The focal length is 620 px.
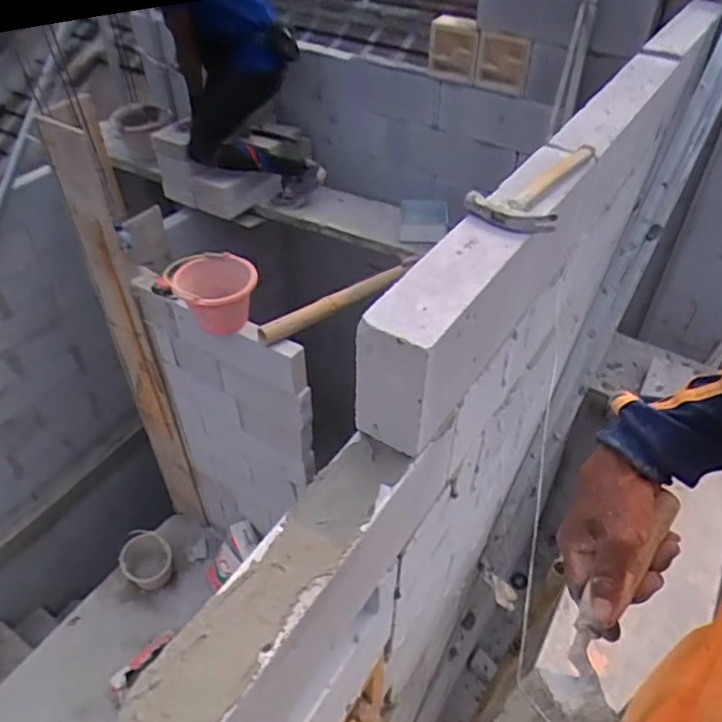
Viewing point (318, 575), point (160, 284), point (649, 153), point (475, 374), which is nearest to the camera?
point (318, 575)

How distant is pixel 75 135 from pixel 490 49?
1.68 metres

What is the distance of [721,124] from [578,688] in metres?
2.20

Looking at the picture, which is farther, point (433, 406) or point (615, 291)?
point (615, 291)

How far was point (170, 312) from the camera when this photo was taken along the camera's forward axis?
9.335 ft

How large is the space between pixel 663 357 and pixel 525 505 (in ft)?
2.40

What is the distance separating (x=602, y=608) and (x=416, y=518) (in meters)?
0.56

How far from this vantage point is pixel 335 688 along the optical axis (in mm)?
971

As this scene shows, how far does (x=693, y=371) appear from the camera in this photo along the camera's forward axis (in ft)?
7.11

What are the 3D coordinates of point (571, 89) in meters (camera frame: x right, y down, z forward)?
(0.808, -1.041, 2.367)

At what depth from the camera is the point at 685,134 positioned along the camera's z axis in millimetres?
1794

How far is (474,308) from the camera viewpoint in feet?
2.62

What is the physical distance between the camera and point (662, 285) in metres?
2.57

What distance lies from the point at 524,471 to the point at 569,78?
149.1cm

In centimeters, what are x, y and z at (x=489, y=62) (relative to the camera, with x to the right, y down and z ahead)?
(51.7, -119.9, 248.7)

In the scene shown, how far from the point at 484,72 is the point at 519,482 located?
1685mm

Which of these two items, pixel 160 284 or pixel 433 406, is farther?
pixel 160 284

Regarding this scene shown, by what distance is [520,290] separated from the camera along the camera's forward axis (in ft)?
3.28

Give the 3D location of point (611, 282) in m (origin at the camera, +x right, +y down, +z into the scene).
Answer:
(0.756, -0.236, 1.867)

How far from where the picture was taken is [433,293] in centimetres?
79.1

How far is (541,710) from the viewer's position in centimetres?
48.8

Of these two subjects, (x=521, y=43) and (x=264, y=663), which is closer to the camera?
(x=264, y=663)

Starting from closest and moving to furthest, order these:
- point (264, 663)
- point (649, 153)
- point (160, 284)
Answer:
point (264, 663) < point (649, 153) < point (160, 284)
